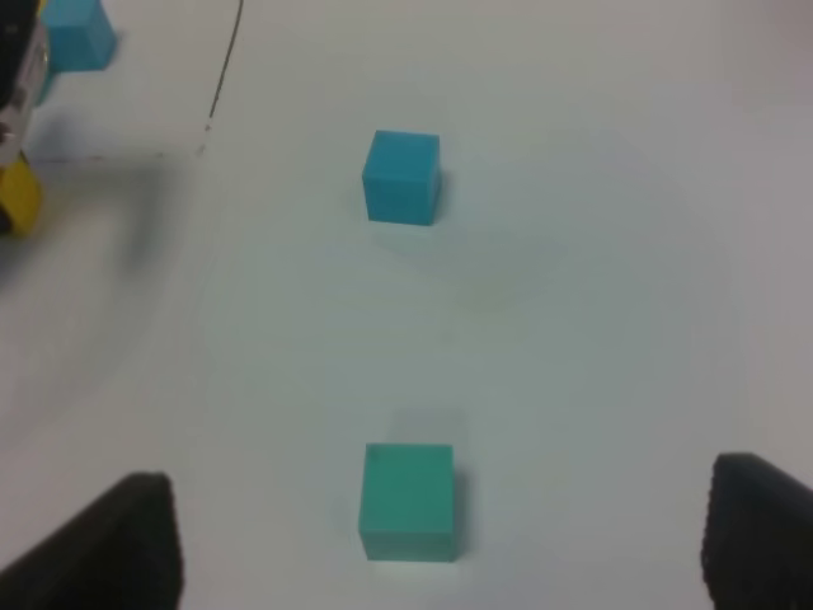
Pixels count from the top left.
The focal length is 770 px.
Input: From the camera's view, would pushing the sky-blue cube at 402,170 on its left side make it slide toward the yellow block at 20,191?
Output: no
Input: Is it untrue that the yellow block at 20,191 is not left of the sky-blue cube at 402,170?
Output: yes
